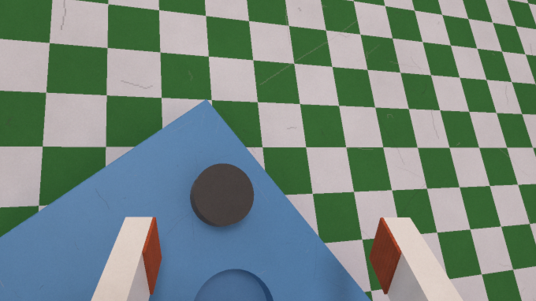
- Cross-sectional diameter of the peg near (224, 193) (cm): 2.4 cm
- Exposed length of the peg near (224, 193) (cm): 0.9 cm
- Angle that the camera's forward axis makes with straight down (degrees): 27°
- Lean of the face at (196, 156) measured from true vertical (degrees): 90°
